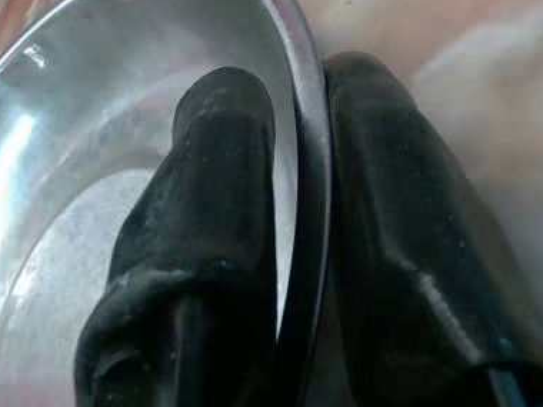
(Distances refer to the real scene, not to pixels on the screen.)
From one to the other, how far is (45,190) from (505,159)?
154 mm

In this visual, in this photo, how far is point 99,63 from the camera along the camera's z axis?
0.183m

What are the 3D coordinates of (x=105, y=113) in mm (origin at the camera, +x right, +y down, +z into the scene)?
(-55, -30, 191)

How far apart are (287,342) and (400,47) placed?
82mm

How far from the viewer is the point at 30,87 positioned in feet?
0.635

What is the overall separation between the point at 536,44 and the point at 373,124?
0.147ft

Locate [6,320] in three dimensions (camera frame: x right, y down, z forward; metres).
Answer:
(-0.085, 0.037, 0.191)

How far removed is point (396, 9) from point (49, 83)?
0.386 ft

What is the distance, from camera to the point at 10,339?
184 millimetres

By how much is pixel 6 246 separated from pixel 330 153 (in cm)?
15.5

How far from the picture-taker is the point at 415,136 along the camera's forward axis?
86mm

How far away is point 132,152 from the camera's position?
17.9 centimetres

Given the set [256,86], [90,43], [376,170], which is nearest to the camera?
[376,170]

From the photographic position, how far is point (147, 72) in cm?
17.9

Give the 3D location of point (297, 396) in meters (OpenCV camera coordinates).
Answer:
(0.003, 0.023, 0.070)

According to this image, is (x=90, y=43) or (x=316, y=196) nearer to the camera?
(x=316, y=196)

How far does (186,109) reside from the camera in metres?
0.092

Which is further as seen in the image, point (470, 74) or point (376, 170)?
point (470, 74)

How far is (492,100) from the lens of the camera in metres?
0.108

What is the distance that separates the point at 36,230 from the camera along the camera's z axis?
19.8 cm

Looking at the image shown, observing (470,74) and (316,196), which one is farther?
(470,74)

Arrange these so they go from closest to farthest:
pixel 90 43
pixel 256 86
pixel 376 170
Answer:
1. pixel 376 170
2. pixel 256 86
3. pixel 90 43

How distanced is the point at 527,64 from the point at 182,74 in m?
0.100
